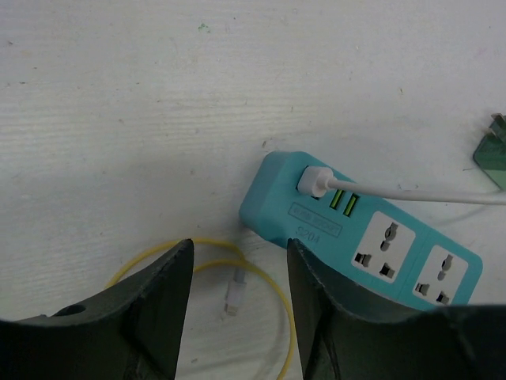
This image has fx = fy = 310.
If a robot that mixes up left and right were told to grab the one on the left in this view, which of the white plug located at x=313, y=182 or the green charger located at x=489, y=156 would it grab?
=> The green charger
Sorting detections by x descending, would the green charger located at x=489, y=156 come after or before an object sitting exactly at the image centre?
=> Before
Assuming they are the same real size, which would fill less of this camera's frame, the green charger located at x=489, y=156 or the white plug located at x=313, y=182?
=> The green charger
